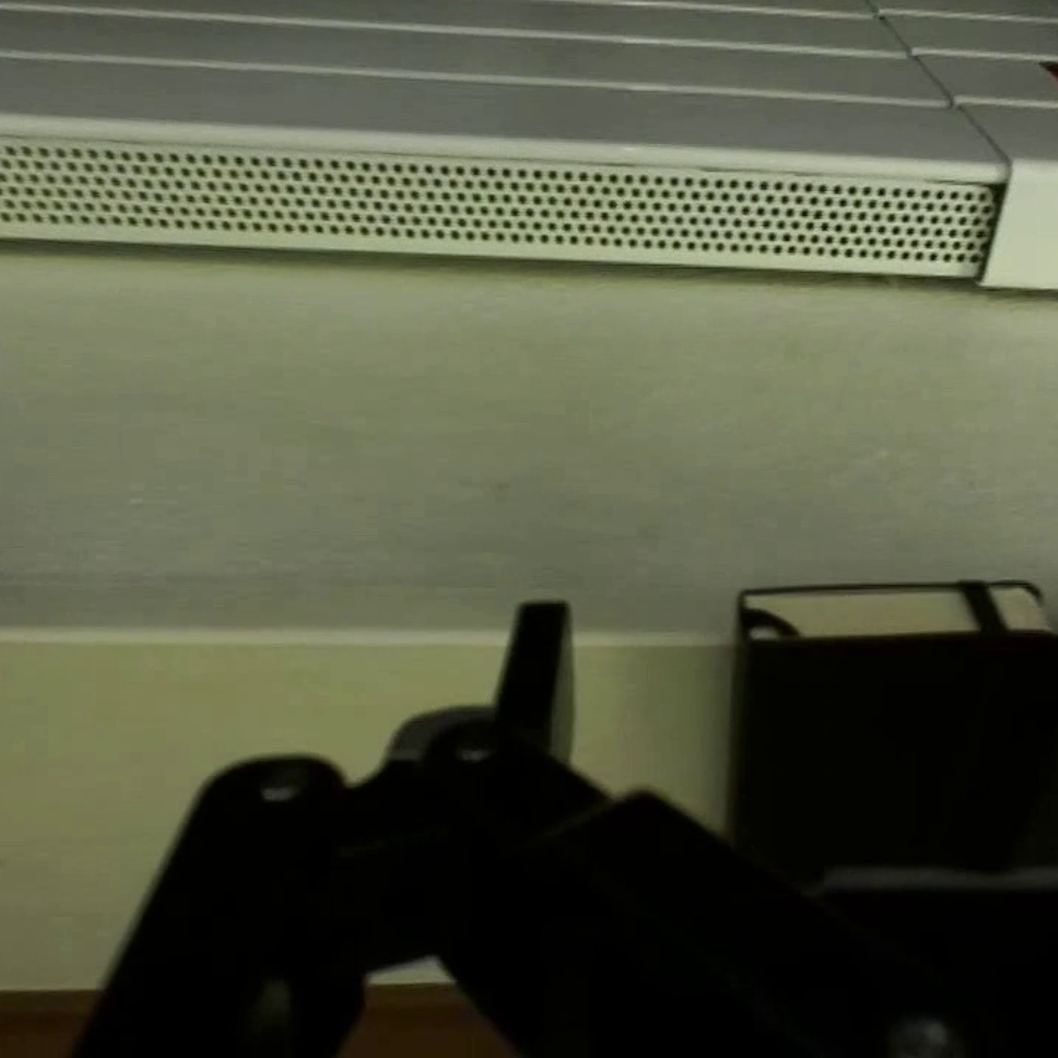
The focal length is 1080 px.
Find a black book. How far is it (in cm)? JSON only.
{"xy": [886, 736], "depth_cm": 24.8}
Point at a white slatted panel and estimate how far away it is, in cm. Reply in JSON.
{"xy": [306, 88], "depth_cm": 38.1}
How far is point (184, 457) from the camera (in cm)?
28.3
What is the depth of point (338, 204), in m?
0.36
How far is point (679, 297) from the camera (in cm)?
37.9
